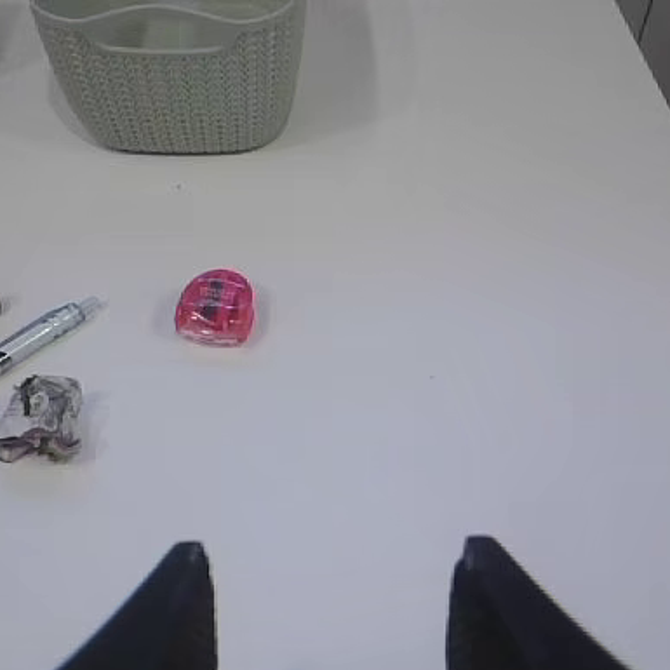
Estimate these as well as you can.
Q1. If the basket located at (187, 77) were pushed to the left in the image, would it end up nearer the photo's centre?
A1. No.

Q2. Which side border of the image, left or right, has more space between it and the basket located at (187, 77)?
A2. Right.

